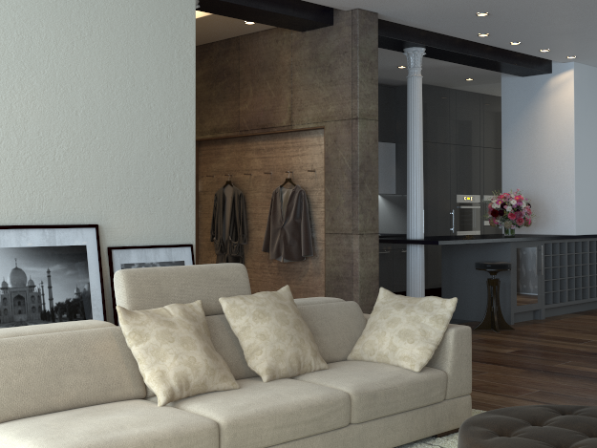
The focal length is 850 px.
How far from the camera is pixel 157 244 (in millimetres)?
5896

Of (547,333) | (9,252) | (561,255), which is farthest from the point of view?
(561,255)

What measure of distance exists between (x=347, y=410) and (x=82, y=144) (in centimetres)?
260

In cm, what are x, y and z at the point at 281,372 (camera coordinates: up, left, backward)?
(-73, 9, -421)

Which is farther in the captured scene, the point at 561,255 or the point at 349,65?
the point at 561,255

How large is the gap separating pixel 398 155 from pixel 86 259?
719 centimetres

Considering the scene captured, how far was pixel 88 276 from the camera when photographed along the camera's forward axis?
17.8ft

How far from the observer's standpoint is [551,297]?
982 centimetres

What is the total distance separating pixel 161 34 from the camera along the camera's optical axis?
5.90 meters

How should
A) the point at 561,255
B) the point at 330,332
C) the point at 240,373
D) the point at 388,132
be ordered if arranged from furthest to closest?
the point at 388,132
the point at 561,255
the point at 330,332
the point at 240,373

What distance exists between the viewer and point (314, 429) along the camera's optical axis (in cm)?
384

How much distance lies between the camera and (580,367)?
673 cm

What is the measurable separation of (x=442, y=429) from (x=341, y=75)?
3832mm

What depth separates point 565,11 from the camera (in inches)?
297

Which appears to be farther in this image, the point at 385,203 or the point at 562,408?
the point at 385,203

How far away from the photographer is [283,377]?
423cm

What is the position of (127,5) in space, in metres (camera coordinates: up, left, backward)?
(1.49, 1.17, -5.70)

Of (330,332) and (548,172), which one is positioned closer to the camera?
(330,332)

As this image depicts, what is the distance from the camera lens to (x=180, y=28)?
6010 millimetres

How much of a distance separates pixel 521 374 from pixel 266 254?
291 cm

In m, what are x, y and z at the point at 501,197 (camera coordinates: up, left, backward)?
(0.31, -2.33, -9.77)

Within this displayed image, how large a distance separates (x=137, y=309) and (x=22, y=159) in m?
1.71

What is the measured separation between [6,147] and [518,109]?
283 inches
